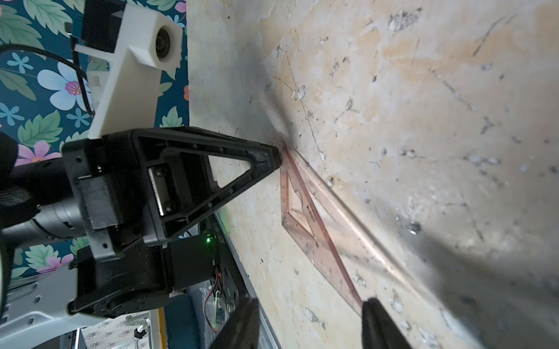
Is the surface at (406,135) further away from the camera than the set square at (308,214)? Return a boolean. False
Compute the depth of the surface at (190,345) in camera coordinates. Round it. 66 cm
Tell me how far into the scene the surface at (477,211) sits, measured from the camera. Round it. 8 cm
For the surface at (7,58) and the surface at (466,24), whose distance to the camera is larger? The surface at (7,58)
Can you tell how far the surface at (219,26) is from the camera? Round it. 29 cm
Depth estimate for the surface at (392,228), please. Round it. 11 cm
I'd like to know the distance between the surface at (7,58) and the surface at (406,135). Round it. 62 cm
